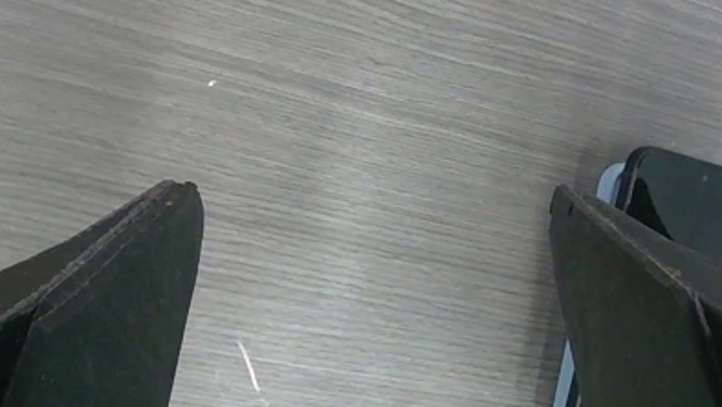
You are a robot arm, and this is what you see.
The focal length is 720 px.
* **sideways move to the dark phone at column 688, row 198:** 15.5 centimeters to the right
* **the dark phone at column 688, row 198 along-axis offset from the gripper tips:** 11.8 centimeters
